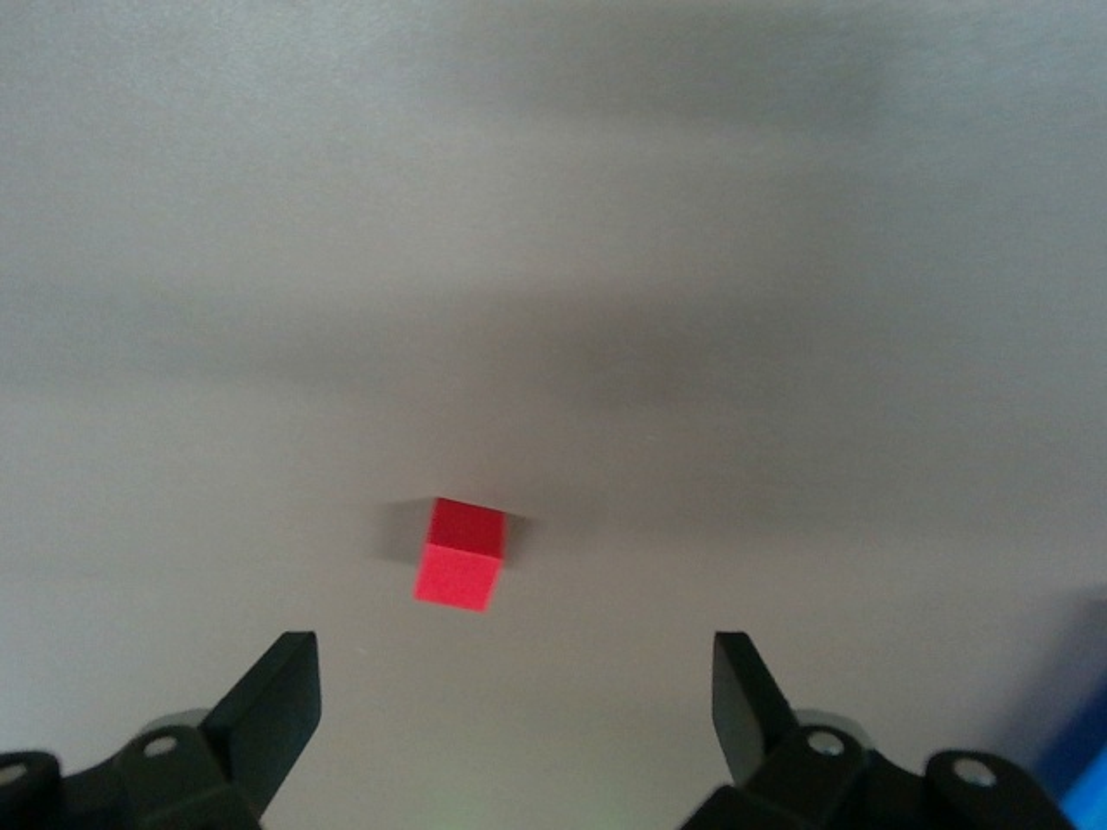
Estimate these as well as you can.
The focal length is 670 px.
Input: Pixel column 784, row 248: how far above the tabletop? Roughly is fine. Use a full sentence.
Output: Measured up from the tabletop, pixel column 784, row 248 is at 0 millimeters.
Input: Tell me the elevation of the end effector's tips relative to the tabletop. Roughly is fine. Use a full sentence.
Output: The fingertips are 131 millimeters off the tabletop.
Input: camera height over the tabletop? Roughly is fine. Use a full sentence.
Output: The camera is 246 millimeters above the tabletop.
